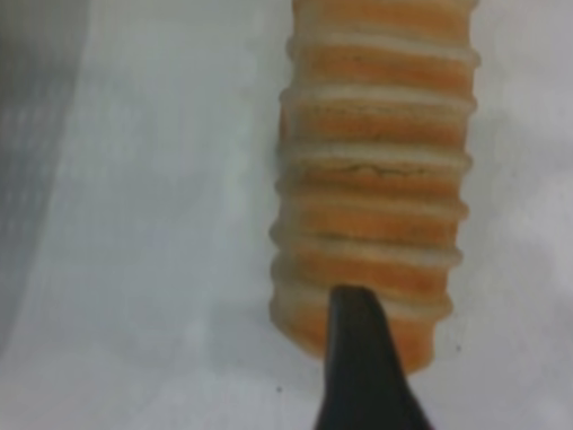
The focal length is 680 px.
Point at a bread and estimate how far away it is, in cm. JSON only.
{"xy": [378, 103], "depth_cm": 22.1}
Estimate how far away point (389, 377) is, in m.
0.094
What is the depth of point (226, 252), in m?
0.261
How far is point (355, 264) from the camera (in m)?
0.217
